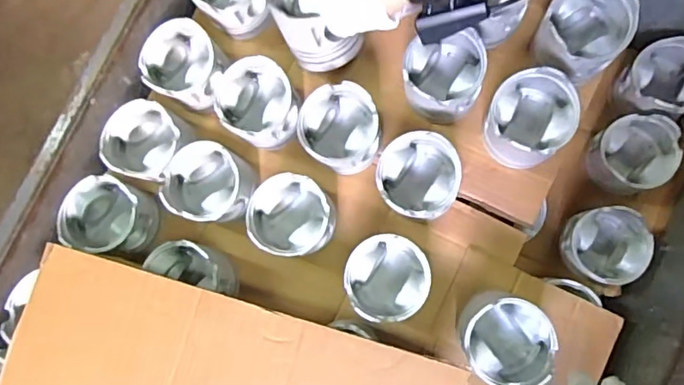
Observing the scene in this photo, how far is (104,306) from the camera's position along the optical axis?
20.85 inches

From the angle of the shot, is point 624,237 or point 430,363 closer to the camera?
point 430,363

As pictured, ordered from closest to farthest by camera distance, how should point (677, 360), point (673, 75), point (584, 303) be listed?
point (677, 360), point (584, 303), point (673, 75)

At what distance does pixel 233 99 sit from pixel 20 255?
1.036 ft

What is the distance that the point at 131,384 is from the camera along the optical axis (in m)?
0.527

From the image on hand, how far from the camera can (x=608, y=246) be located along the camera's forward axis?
64.3 centimetres

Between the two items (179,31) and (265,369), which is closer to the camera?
(265,369)

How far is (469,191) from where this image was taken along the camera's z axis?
623 mm

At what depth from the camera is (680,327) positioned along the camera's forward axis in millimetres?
503

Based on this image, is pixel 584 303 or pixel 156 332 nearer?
pixel 156 332

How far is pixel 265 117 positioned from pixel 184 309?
231 mm

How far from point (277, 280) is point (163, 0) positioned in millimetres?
377

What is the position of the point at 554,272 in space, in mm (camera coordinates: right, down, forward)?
(282, 106, 669)

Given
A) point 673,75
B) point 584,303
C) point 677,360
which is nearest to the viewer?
point 677,360

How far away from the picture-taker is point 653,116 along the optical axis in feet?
2.014

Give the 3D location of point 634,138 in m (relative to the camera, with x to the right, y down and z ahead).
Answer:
(0.386, -0.071, 0.665)

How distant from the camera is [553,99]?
1.889ft

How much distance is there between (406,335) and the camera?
1.986 feet

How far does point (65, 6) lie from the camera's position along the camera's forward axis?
133.9 centimetres

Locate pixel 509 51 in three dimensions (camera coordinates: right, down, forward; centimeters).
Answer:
(21.0, -17.8, 63.6)

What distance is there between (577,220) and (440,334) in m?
0.225

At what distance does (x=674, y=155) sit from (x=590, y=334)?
0.240 meters

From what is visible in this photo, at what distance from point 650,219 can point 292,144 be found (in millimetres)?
478
